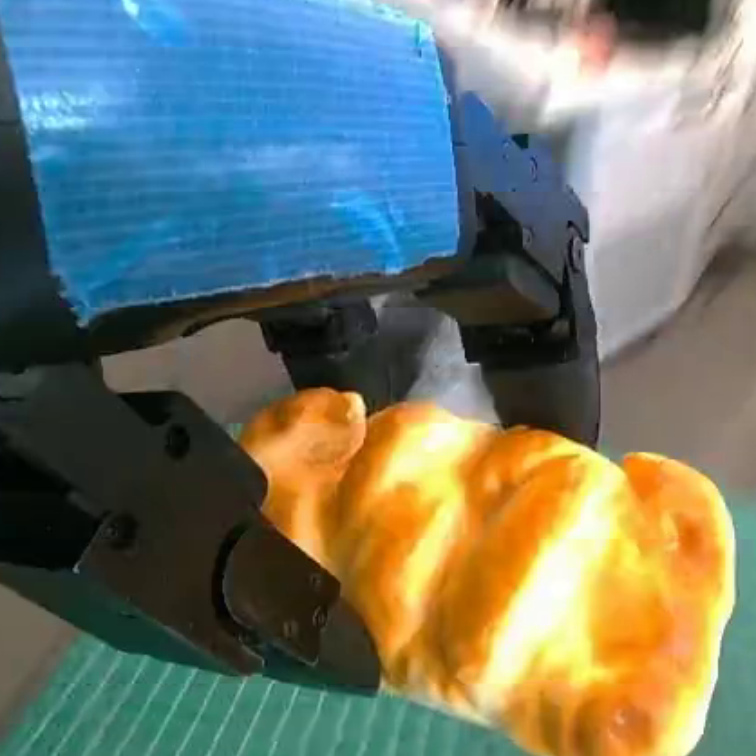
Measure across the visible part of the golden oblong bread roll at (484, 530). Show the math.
Actual span: about 4.5 cm
Endpoints: (445, 705), (507, 430)
Span in the image = sqrt((507 - 445)^2 + (705 - 430)^2) = 282 px
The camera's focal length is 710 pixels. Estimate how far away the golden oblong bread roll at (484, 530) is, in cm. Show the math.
Depth = focal length * actual span / span in the image = 710 * 4.5 / 282 = 11.3 cm
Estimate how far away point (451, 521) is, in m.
0.114
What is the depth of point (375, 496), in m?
0.116
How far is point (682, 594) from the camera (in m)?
0.108
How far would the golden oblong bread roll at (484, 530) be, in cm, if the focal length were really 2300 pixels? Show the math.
Depth = focal length * actual span / span in the image = 2300 * 4.5 / 282 = 36.7 cm
